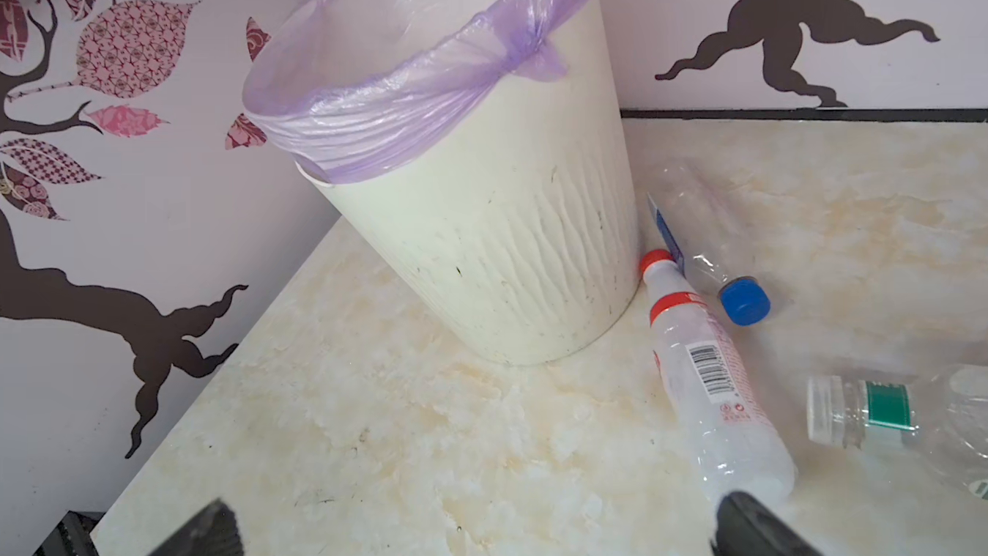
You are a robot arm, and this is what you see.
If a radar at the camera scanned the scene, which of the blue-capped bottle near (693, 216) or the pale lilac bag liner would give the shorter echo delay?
the pale lilac bag liner
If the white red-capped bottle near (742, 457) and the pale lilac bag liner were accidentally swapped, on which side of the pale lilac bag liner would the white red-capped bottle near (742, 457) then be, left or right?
left
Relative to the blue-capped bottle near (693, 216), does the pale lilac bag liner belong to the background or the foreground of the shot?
the foreground
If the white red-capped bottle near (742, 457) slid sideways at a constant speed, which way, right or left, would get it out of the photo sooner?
right
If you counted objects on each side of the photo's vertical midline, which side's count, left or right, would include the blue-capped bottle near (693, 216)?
right
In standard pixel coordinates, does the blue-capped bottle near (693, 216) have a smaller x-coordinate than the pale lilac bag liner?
no
